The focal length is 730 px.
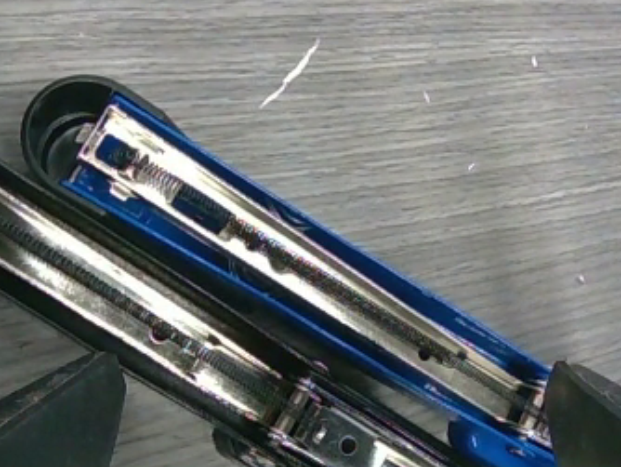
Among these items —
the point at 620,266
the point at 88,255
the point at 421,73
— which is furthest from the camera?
the point at 620,266

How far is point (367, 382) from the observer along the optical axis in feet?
0.651

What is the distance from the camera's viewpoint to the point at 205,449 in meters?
0.182

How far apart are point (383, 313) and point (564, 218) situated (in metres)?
0.086

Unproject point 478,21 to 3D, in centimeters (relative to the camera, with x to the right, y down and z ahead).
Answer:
(5.1, -6.4, 22.4)

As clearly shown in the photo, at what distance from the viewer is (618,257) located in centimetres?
24.0

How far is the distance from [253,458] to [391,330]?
0.046 metres

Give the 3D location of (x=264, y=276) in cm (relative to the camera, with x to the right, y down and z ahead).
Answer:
(-1.0, 1.0, 16.7)

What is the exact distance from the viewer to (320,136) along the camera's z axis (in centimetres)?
20.1

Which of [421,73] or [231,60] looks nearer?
[231,60]

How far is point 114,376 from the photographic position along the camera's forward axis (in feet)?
0.479

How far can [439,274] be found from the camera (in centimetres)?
21.2

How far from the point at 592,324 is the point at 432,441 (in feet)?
0.279

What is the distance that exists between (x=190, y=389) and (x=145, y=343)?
14 mm

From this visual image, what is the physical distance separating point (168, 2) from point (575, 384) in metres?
0.133

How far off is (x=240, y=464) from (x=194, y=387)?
0.078ft

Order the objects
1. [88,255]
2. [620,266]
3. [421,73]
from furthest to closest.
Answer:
[620,266] → [421,73] → [88,255]

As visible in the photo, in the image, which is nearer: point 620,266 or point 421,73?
point 421,73

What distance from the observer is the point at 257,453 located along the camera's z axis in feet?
0.537

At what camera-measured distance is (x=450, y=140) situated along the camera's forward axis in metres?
0.217

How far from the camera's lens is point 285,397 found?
0.165 m

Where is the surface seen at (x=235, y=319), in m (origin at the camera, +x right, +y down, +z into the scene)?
(-0.017, 0.019, 0.164)

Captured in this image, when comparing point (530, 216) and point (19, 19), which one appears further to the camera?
point (530, 216)
